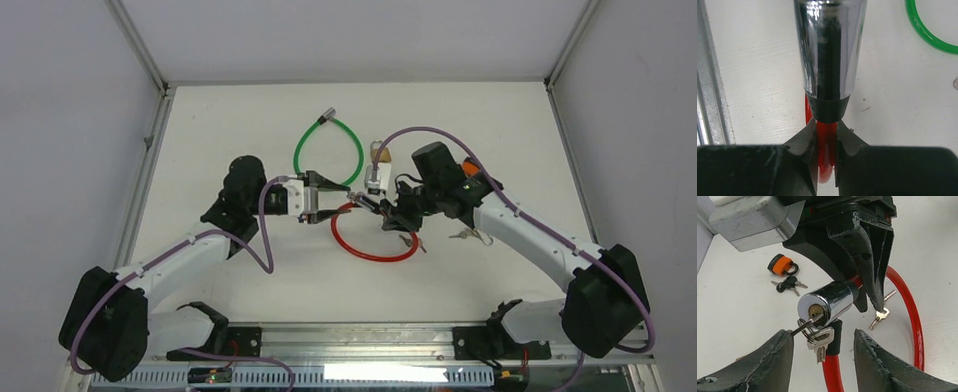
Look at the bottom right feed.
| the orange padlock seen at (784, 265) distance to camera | 20.5 in |
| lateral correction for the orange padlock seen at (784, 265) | Left |
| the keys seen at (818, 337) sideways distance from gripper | Left 0.1 in |
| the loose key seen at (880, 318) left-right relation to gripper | Right |
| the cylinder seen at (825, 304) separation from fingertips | 0.8 in |
